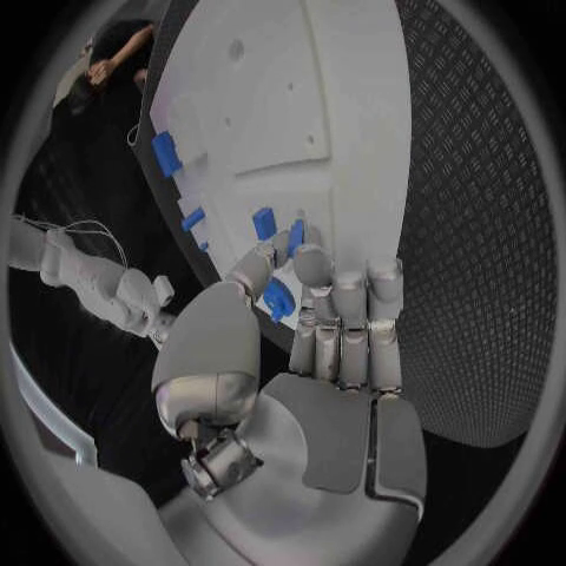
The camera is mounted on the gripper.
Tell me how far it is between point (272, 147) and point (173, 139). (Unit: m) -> 0.209 m
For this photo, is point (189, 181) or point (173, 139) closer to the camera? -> point (173, 139)
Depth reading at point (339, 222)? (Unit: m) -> 0.119 m
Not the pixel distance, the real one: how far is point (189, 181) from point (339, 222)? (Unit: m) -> 0.255 m
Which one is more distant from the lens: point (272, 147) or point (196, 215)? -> point (196, 215)
